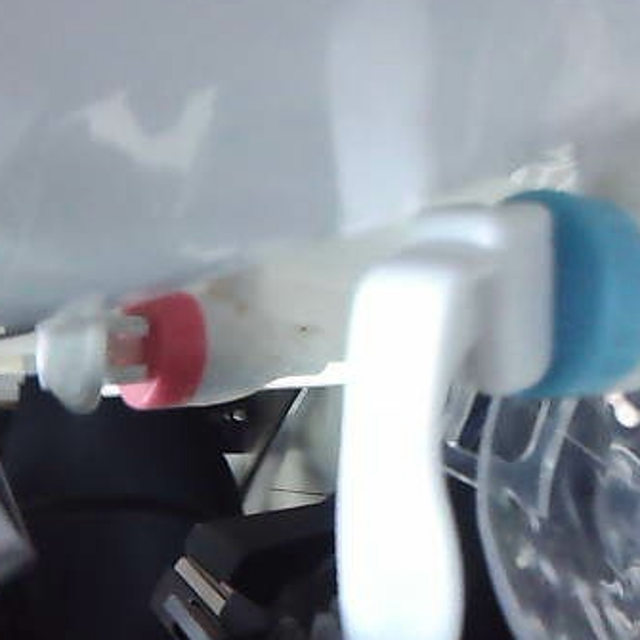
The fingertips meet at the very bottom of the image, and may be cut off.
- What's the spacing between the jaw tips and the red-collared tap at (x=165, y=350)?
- Something like 0.094m.
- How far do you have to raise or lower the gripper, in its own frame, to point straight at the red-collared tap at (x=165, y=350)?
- It's 0.022m down in the gripper's frame.
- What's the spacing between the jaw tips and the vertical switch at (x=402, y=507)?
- Something like 0.023m.
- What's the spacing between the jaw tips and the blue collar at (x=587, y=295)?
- Something like 0.048m.
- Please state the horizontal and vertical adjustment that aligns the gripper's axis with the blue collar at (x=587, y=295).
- Move the gripper 0.031m right and 0.032m up.
